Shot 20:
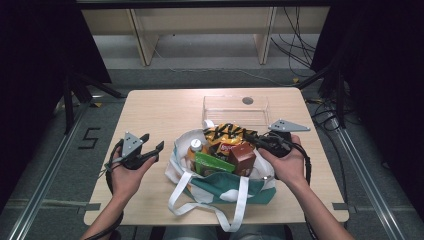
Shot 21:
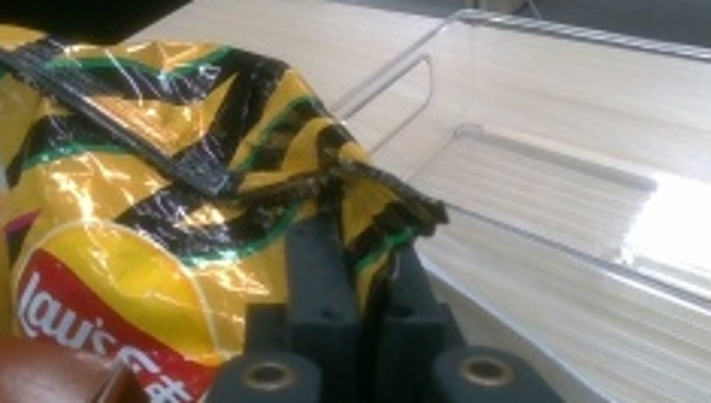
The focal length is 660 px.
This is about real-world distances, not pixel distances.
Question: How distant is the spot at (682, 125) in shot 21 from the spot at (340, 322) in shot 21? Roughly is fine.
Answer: Roughly 379 millimeters in a straight line.

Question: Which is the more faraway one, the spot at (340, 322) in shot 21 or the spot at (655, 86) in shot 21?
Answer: The farther one is the spot at (655, 86) in shot 21.

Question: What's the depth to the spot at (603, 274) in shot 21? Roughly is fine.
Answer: About 324 millimeters.

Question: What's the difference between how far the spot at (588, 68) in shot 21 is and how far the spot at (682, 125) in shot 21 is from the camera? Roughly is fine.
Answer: The gap is 61 millimeters.

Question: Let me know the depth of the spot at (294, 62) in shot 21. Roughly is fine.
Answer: It's roughly 527 millimeters from the lens.

